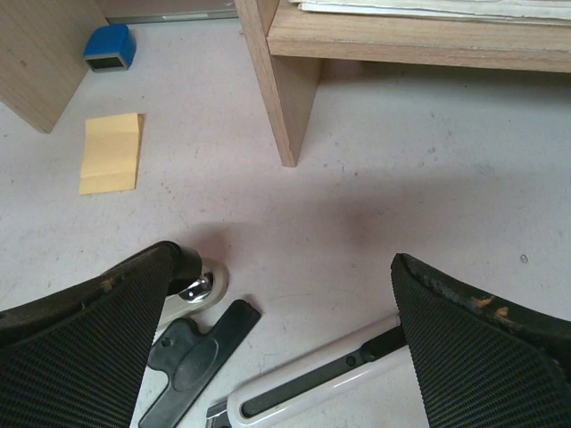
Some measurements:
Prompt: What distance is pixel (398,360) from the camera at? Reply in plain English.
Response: Looking through the camera, pixel (398,360) is about 20.8 centimeters away.

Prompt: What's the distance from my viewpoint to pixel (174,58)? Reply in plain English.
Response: Judging by eye, pixel (174,58) is 36.2 centimeters from the camera.

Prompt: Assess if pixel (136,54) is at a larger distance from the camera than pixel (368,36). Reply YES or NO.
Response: YES

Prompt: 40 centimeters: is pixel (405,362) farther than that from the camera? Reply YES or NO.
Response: NO

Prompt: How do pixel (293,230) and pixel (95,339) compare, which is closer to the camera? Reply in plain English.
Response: In this photo, of pixel (293,230) and pixel (95,339), the one closer to the camera is pixel (95,339).

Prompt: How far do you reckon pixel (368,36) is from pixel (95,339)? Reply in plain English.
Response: The estimated distance from pixel (95,339) to pixel (368,36) is 16.6 centimeters.

